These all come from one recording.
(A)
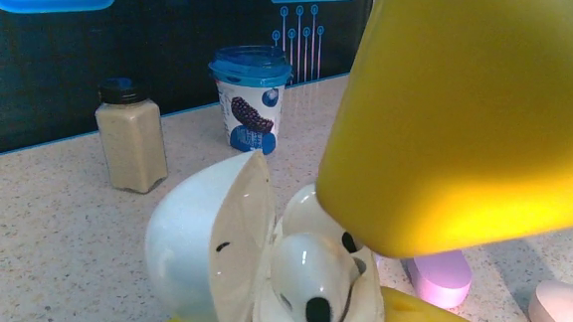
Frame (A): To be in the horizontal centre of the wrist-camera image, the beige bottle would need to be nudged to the right.
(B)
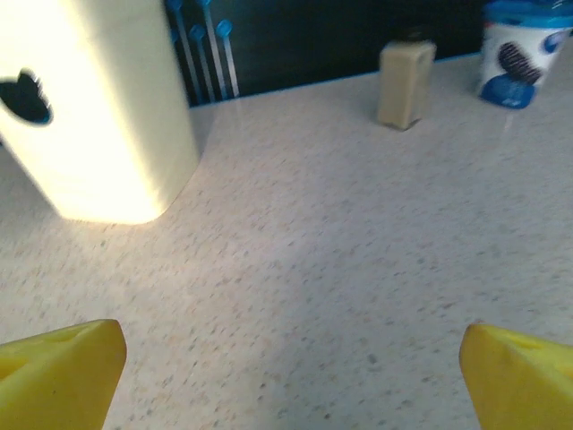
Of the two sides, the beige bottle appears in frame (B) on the right.
